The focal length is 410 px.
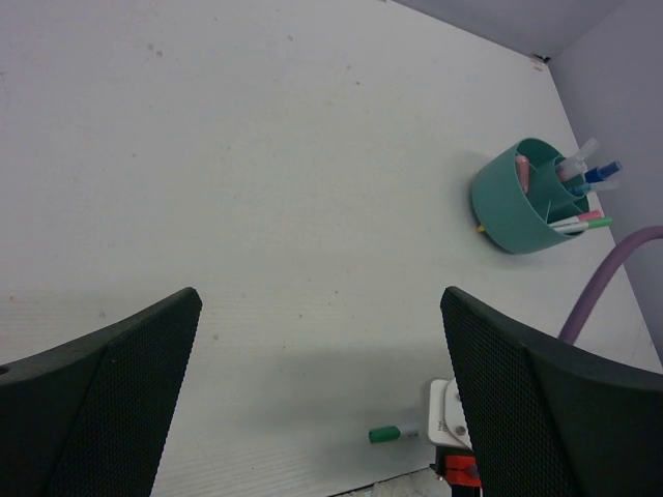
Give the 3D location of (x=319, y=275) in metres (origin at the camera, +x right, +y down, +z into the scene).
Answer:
(-0.020, 0.026, 0.429)

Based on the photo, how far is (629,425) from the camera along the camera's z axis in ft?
0.200

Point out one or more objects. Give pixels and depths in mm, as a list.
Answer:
- green pen (384, 434): 393 mm
- round teal plastic cup (497, 217): 536 mm
- white block (453, 415): 246 mm

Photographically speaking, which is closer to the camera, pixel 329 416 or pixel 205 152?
pixel 329 416

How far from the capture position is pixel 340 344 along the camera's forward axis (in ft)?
1.354

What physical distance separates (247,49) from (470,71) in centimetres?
42.6

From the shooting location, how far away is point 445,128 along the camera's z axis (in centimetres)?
62.5

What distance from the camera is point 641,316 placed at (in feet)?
2.320

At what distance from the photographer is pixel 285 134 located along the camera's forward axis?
18.66 inches

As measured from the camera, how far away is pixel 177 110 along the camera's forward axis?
41.8 cm

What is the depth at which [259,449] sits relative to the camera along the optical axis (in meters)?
0.342

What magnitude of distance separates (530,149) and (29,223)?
58.9 centimetres

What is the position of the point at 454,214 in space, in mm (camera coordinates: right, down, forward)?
(163, -51, 565)

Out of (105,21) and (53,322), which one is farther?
(105,21)

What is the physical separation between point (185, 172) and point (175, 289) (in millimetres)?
120

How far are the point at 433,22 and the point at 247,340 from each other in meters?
0.657

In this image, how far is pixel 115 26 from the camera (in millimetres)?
418

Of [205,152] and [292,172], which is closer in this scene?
[205,152]
